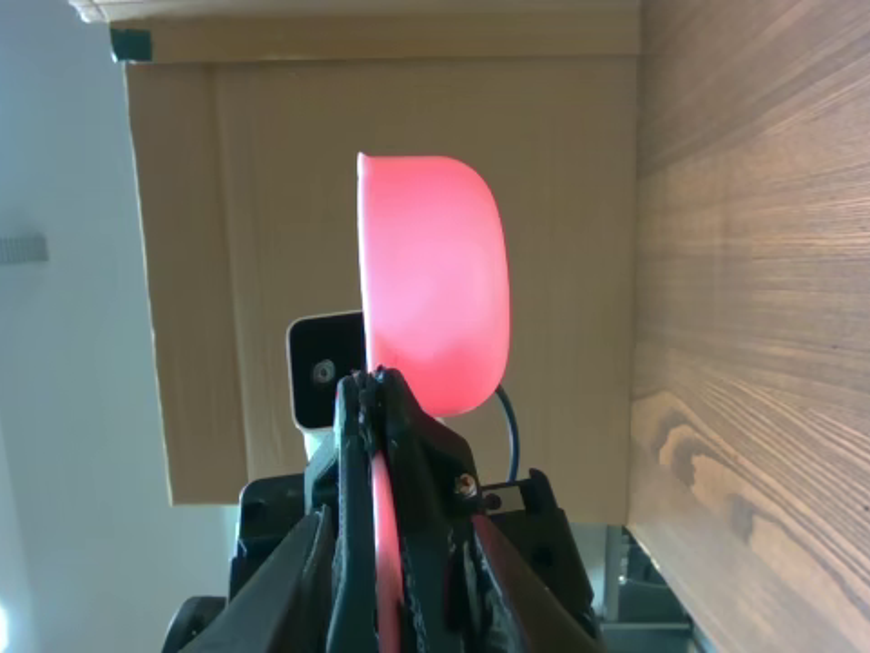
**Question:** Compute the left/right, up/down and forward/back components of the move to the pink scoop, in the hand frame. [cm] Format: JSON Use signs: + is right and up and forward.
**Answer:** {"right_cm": 0.8, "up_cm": 2.5, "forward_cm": 6.3}

